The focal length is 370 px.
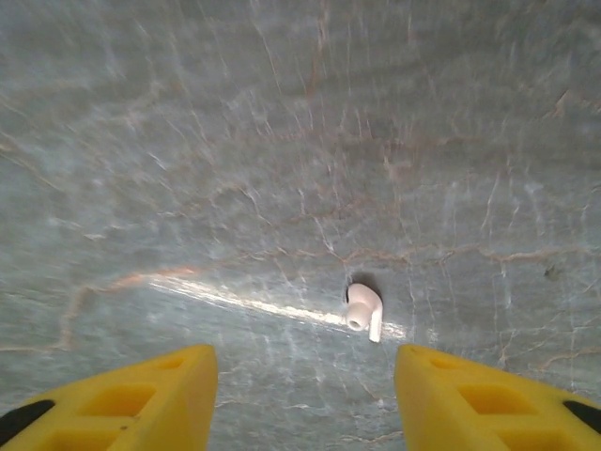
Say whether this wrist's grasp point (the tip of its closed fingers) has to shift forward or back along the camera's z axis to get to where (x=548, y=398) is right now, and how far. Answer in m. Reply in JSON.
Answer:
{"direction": "back", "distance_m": 0.029}

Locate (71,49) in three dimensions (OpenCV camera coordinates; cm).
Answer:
(-11.8, -8.8, 18.5)

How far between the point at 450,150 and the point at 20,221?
0.24 metres

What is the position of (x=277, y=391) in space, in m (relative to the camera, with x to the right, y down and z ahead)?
(-0.015, 0.096, 0.207)

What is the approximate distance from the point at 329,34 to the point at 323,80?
20 millimetres

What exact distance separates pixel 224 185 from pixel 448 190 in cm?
10.9

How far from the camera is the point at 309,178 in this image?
179 mm

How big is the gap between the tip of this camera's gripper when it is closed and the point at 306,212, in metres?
0.10

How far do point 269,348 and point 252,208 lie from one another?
7.8 cm

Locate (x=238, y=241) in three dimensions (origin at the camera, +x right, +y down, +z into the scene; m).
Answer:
(-0.035, 0.010, 0.192)

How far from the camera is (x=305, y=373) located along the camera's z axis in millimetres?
202

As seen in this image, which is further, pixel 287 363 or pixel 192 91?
pixel 287 363

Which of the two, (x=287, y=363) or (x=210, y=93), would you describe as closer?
(x=210, y=93)

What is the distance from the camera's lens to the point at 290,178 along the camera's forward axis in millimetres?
181

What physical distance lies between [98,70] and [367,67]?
135mm

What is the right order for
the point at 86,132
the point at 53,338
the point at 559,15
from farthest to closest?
the point at 53,338 → the point at 86,132 → the point at 559,15

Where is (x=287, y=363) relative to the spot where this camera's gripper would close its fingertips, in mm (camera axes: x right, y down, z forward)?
(-9, 43, 109)

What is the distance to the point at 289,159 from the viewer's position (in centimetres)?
17.9

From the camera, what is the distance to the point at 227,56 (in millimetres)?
173

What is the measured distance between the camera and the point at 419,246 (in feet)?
0.58

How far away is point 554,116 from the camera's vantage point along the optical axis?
0.514 ft

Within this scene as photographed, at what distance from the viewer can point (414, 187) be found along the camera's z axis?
0.565ft

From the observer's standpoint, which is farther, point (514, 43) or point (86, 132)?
point (86, 132)

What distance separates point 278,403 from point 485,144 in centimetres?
17.4

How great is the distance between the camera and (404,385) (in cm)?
8.6

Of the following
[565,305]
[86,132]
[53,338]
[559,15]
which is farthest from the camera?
[53,338]

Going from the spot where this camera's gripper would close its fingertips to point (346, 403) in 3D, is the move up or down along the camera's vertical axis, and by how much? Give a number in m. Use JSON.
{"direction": "down", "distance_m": 0.065}
